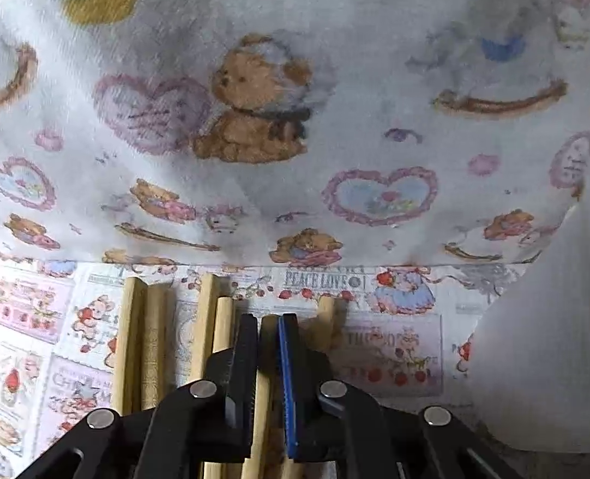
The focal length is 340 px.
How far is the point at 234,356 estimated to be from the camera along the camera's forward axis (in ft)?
0.308

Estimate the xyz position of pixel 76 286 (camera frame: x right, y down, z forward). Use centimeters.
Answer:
(-11.1, 2.5, 14.5)

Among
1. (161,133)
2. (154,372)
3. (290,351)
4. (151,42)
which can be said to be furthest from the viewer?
(154,372)

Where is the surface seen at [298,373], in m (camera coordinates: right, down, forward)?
(0.001, 0.037, 0.088)

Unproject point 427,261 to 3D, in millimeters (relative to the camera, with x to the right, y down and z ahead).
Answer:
(59, 10, 141)

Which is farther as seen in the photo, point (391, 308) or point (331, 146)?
point (391, 308)

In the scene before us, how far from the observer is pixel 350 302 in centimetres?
14.1

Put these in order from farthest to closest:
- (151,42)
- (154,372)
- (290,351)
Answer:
(154,372) > (290,351) > (151,42)

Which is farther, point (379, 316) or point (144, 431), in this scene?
point (379, 316)

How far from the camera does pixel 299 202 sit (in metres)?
0.097

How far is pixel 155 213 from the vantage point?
10.5 cm

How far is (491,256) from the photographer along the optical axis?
0.135m

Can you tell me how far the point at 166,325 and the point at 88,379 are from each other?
1.90 inches

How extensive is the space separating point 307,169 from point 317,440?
0.066 m

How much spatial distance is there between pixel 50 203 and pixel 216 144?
0.257 ft

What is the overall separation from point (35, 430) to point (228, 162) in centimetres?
15.7

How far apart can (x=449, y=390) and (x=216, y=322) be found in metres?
0.103

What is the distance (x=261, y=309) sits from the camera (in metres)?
0.139

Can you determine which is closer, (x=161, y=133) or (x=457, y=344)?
(x=161, y=133)

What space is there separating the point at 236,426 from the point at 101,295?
0.110 m

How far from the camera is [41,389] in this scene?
117 mm

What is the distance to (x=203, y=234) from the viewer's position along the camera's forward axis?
0.385 feet

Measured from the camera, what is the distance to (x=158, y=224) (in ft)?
0.367
